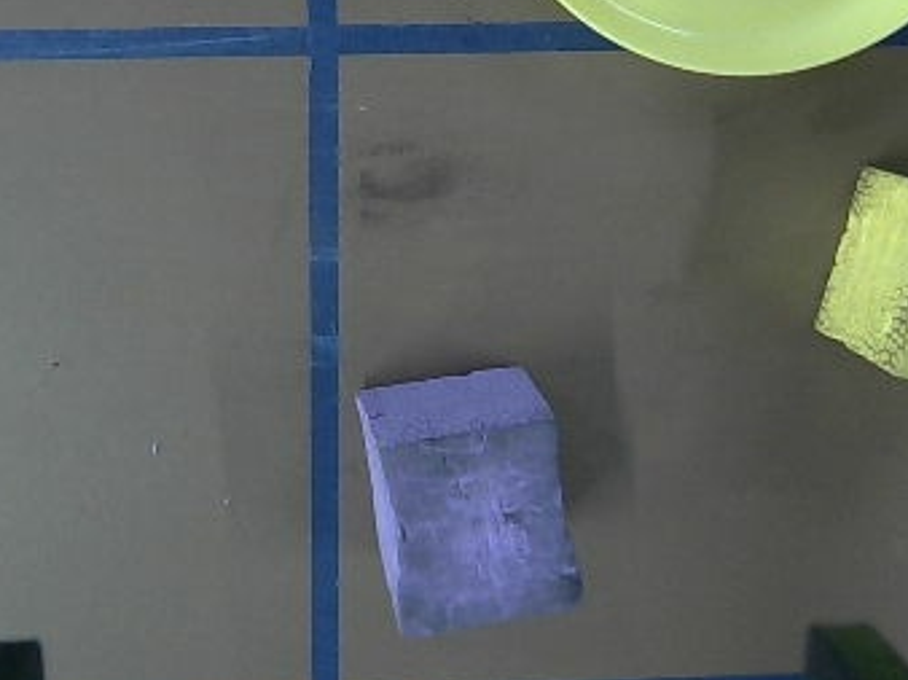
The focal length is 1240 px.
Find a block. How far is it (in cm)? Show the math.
Position in the image: (474, 541)
Edge pixels: (449, 378), (490, 622)
Span in pixels = √((490 - 449)² + (622 - 378)²) = 247 px
Physical span ≈ 7.8 cm
Distance from the camera = focal length × physical span / span in pixels = 1240 × 7.8 / 247 = 39.2 cm
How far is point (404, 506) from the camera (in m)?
0.375
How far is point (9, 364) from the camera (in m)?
0.422
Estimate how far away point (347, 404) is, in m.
0.430
